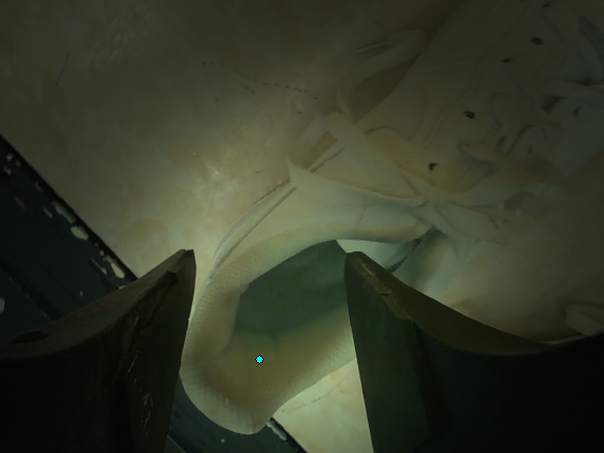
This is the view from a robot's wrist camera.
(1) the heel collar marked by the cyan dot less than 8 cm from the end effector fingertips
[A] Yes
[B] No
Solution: A
